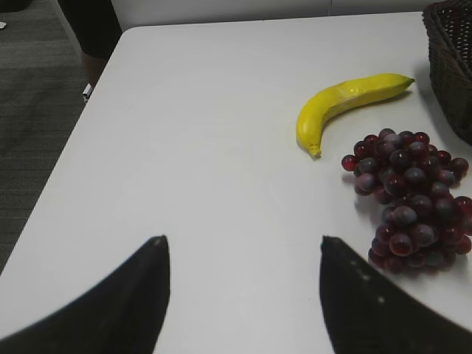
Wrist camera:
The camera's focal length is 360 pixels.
**How far does the arm still need to advance before the fingertips are even with the banana at (316, 115)? Spell it out.**
three hundred fifty-two millimetres

**How far do I need to slide sideways to line up with the banana at (316, 115)? Spell it out.**
right by ninety-four millimetres

